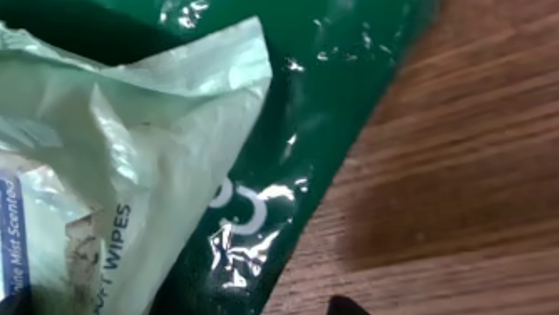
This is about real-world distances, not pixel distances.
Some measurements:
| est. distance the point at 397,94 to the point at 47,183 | 59 mm |
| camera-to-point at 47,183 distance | 74 mm |
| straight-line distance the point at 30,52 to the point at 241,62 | 36 mm |
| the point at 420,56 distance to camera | 93 mm |
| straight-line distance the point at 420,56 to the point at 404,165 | 20 mm |
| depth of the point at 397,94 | 96 mm |
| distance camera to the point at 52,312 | 84 mm |
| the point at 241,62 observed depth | 90 mm |
